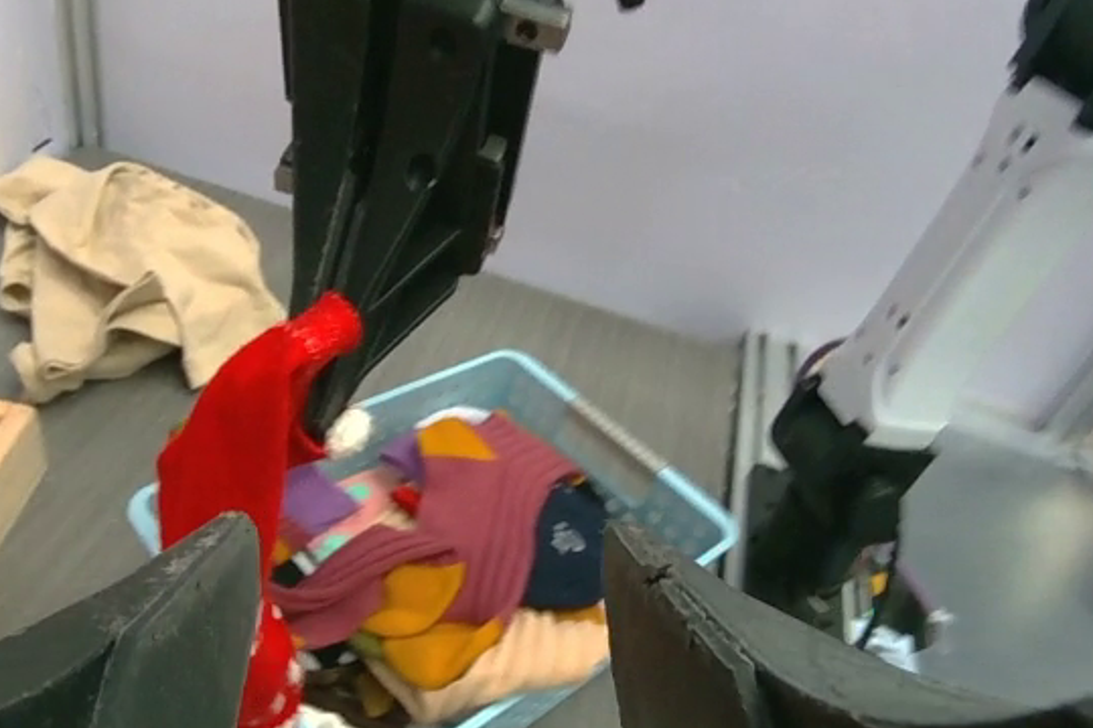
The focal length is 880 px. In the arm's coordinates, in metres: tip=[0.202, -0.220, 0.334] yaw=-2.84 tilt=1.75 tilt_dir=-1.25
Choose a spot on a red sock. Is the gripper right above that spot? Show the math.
Red sock: at (236, 447)
Where the gripper would land: below the picture
Offset right in the picture ≈ -0.045 m
Offset up in the picture ≈ 0.071 m
Picture right, in the arm's axes = (cos(yaw), sin(yaw)) = (cos(-2.84), sin(-2.84)) = (-0.955, -0.297)
Picture up, in the arm's axes = (-sin(yaw), cos(yaw)) = (0.297, -0.955)
Move = offset right · picture right + offset up · picture up = -0.045 · (-0.955, -0.297) + 0.071 · (0.297, -0.955) = (0.064, -0.054) m
New position = tip + move = (0.202, -0.220) + (0.064, -0.054) = (0.266, -0.274) m
Length of the move = √(0.064² + (-0.054)²) = 0.084 m
Lined up (within 0.02 m)? 0.084 ≥ 0.02, so no
